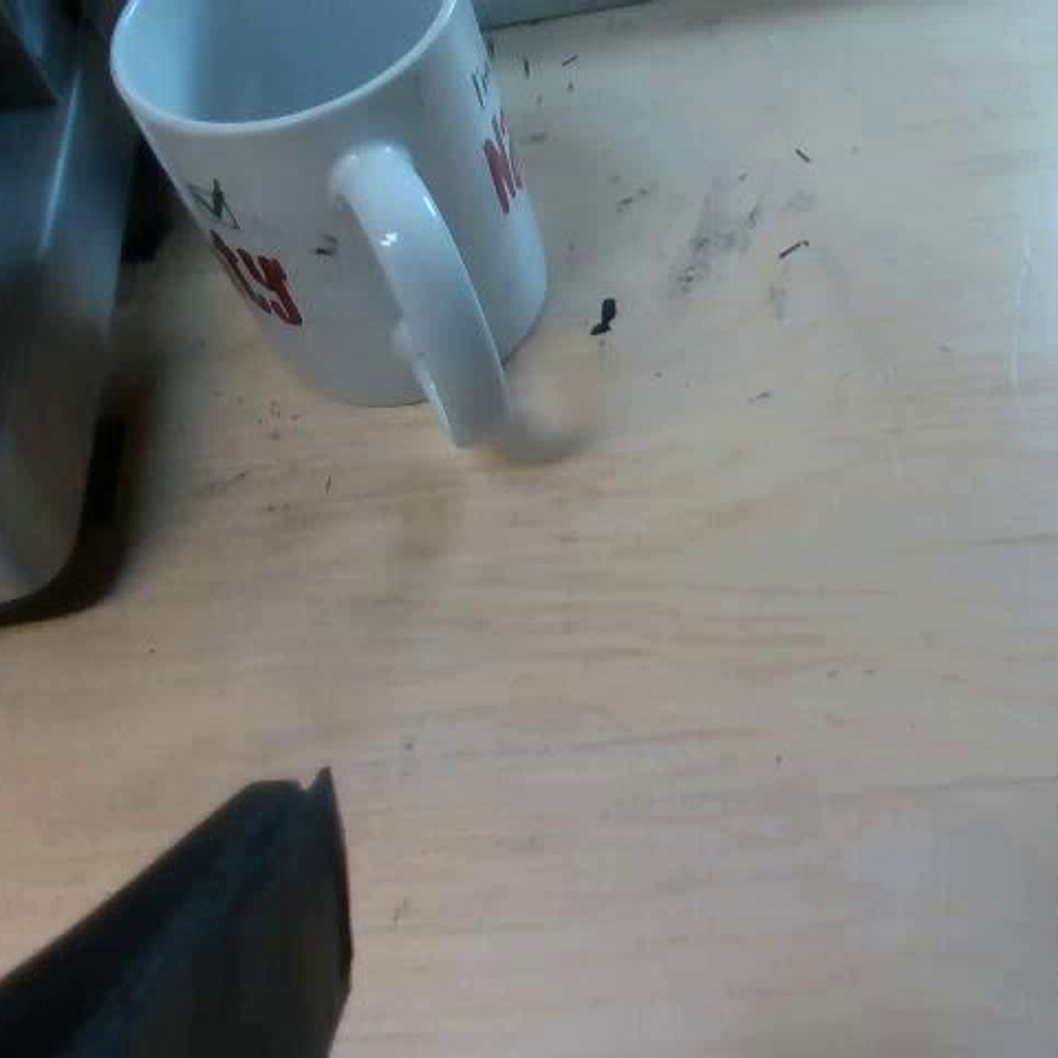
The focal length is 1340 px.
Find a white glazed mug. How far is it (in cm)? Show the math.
Pixel: (320, 177)
Edge pixels: (212, 248), (514, 159)
Apparent span = √((514 − 212)² + (248 − 159)²) = 315 px
True span ≈ 7.6 cm
Depth = focal length × true span / apparent span = 1340 × 7.6 / 315 = 32.3 cm
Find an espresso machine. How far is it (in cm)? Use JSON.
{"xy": [12, 331], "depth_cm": 32.5}
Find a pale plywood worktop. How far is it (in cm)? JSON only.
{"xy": [827, 552], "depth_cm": 32.1}
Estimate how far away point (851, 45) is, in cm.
41.9
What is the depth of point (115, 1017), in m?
0.075
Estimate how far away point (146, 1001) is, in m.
0.078
